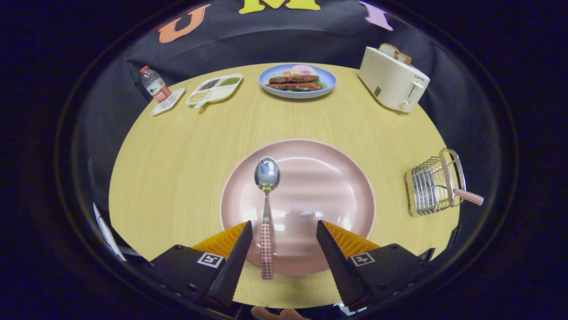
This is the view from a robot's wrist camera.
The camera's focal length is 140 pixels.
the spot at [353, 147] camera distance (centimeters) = 23.8
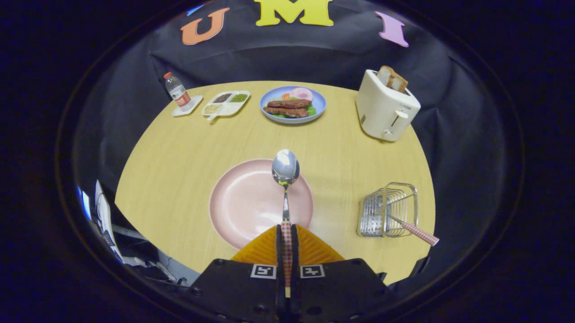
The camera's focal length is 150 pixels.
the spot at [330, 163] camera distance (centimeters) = 32.9
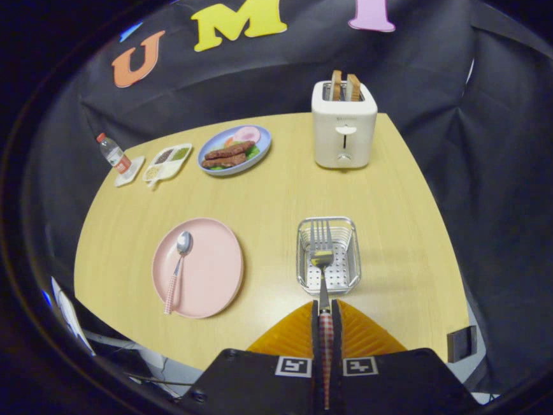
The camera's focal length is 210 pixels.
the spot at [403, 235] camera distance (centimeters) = 30.8
